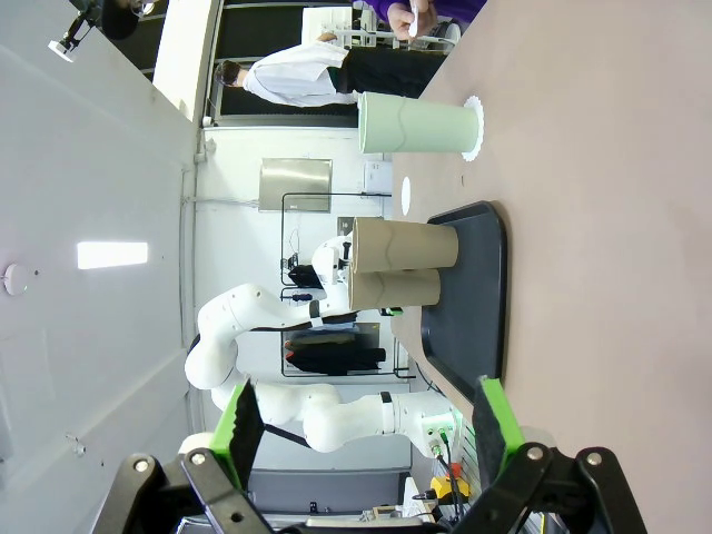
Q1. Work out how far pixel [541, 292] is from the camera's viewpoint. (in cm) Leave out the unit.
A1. 36.9

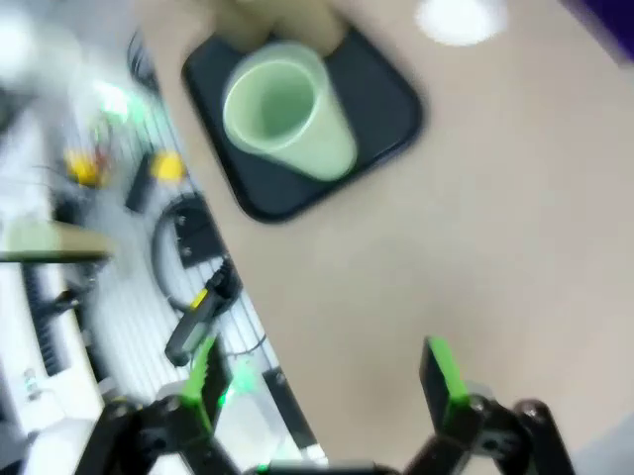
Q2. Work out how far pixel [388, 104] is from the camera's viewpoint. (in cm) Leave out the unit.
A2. 39.5

